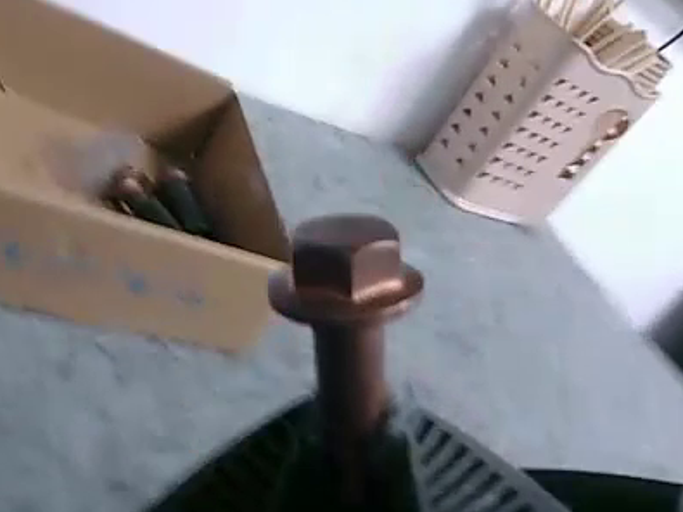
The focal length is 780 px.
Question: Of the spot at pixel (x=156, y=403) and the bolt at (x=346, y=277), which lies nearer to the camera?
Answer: bolt at (x=346, y=277)

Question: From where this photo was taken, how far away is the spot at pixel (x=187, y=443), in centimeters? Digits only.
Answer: 26.1

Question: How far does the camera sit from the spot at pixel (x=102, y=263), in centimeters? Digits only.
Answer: 29.1

